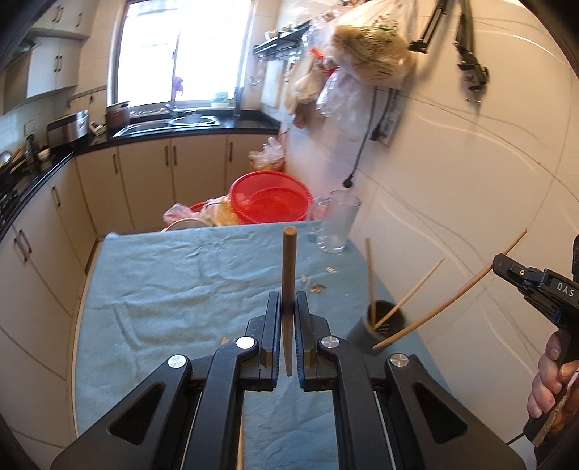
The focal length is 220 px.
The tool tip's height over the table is 26.3 cm.
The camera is 37.0 cm above the table.
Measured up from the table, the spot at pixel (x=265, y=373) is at 29.2 cm.
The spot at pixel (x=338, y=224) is 8.6 cm above the table.
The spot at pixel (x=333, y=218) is 10.0 cm above the table.
